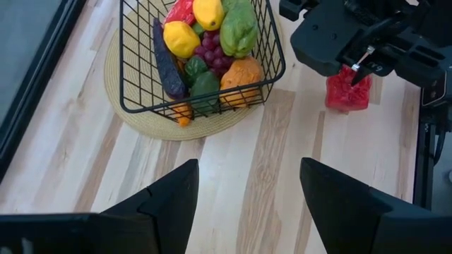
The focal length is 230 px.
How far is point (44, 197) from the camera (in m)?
0.44
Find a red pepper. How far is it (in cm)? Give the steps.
Position in the image: (347, 97)
Opposite edges: (327, 87), (368, 91)
Size in pixels = √((368 - 327)² + (91 - 87)²) = 41 px
True size ≈ 5.5 cm
Depth = focal length × true size / size in pixels = 230 × 5.5 / 41 = 30.9 cm
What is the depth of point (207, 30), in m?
0.39
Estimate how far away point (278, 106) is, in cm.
39.2
